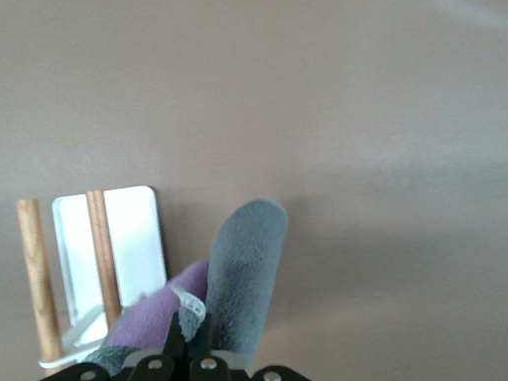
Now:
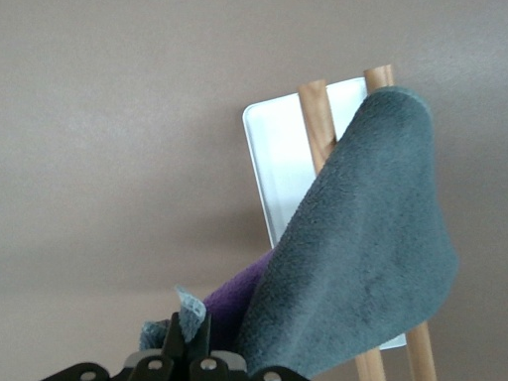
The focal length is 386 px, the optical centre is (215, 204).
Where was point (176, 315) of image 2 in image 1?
on the gripper
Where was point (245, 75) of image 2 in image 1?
[60, 175]
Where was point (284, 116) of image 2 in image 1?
[84, 209]
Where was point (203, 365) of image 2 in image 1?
on the gripper
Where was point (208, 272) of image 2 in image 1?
[19, 330]
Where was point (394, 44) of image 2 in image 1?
[174, 163]
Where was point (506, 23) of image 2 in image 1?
[257, 158]
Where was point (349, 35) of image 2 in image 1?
[140, 153]
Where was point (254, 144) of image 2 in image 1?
[59, 229]
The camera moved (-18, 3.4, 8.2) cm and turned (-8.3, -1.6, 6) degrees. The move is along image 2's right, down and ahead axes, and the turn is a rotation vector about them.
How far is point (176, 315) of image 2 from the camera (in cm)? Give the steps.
In image 1: it moves with the camera, so can't triangulate
Depth by eye ~ 15.9 cm
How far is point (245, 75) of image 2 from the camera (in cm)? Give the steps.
In image 1: (60, 175)
Lens distortion: small
With the camera's turn undone = (60, 175) rotated by (8.3, 1.6, -6) degrees = (65, 135)
Parallax in x = 65 - 245 = -180 px
Pixels from centre = 65 - 215 = -150 px
Depth = (focal length * move right - pixels from centre * move ahead) / parallax = (386 * (-18) - (-150) * 8.2) / (-180) = (-6948 - (-1230)) / (-180) = -5718 / (-180) = 31.8 cm
